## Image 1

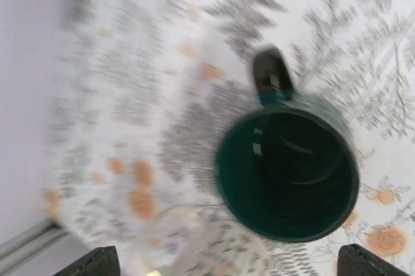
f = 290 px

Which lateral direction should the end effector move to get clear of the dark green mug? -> Left
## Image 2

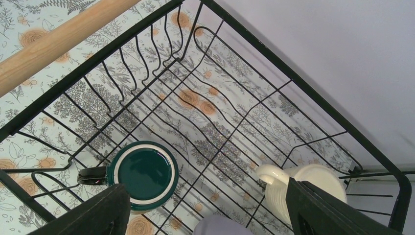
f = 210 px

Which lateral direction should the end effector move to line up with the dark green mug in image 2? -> Left
